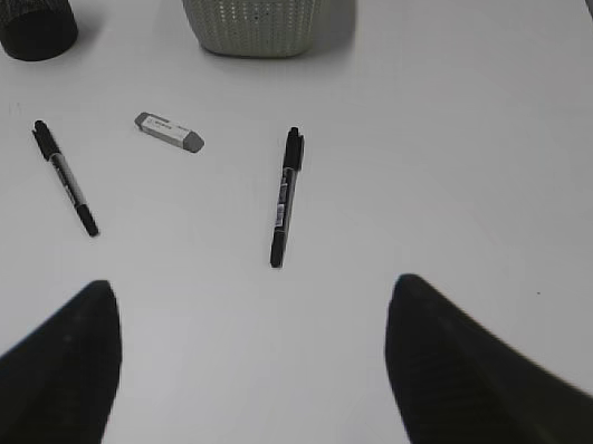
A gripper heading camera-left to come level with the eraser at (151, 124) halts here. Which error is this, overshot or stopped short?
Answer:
Stopped short
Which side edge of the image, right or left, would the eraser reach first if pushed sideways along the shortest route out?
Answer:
Left
